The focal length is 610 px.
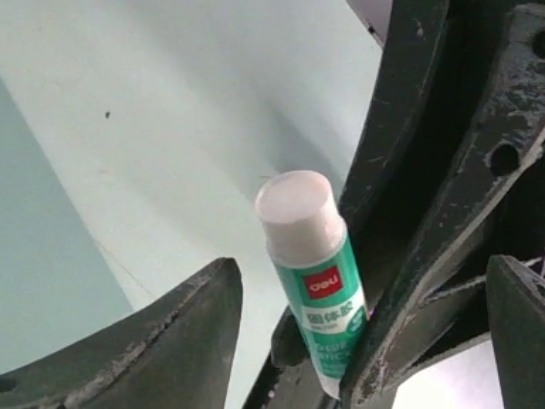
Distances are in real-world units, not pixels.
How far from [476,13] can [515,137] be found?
44 millimetres

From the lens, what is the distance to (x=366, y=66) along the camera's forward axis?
2.222 ft

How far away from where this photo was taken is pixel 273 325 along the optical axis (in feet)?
1.55

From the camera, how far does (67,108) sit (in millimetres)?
417

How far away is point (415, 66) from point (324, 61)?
45.8 cm

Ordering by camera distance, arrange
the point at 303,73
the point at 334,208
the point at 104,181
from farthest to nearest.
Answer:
the point at 303,73 → the point at 104,181 → the point at 334,208

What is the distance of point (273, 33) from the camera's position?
1.915ft

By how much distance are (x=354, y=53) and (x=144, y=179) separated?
0.33m

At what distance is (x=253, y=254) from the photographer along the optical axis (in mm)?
481

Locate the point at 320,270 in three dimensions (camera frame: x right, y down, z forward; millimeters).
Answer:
(12, 15, 143)

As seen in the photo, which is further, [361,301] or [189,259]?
[189,259]

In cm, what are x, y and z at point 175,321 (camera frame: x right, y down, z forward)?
(-1.5, 1.9, 10.4)

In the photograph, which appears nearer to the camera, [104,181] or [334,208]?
[334,208]

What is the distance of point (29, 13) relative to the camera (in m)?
0.42

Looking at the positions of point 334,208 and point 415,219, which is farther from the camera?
point 415,219

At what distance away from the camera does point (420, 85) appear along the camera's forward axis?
18.0 cm

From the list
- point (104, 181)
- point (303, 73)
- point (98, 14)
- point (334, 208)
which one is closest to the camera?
point (334, 208)

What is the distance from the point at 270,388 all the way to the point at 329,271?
32.9 cm

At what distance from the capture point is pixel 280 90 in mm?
566

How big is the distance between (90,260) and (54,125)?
8.8 cm

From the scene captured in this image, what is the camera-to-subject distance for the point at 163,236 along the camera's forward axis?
1.425 ft

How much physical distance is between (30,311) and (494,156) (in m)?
0.29

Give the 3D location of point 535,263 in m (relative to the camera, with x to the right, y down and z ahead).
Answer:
(0.085, 0.019, 0.187)
